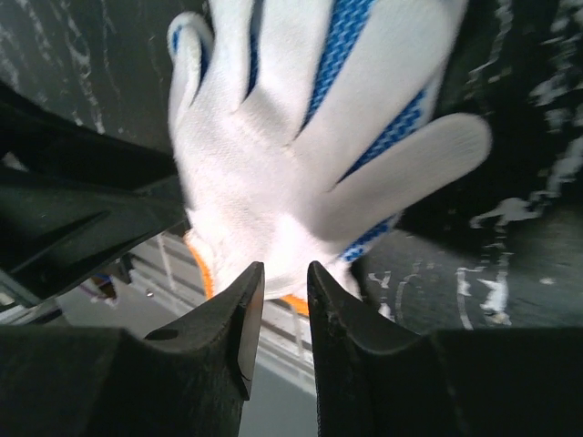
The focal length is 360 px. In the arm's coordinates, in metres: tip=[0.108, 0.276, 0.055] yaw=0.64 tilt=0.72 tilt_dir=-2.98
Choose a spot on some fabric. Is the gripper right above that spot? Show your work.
Fabric: at (292, 179)
Spot straight below the gripper: (319, 242)
Gap right in the picture ≈ -0.016 m
Gap up in the picture ≈ 0.027 m
Picture right, in the arm's axes = (cos(yaw), sin(yaw)) = (cos(0.64), sin(0.64)) = (0.802, 0.597)
Picture up, in the arm's axes = (-sin(yaw), cos(yaw)) = (-0.597, 0.802)
Move = gap right × picture right + gap up × picture up = -0.016 × (0.802, 0.597) + 0.027 × (-0.597, 0.802) = (-0.029, 0.012) m
Target = tip + move = (0.108, 0.276) + (-0.029, 0.012) = (0.079, 0.288) m
Length of the move = √((-0.029)² + 0.012²) = 0.031 m
Lined up (within 0.02 m)? 0.031 ≥ 0.02, so no
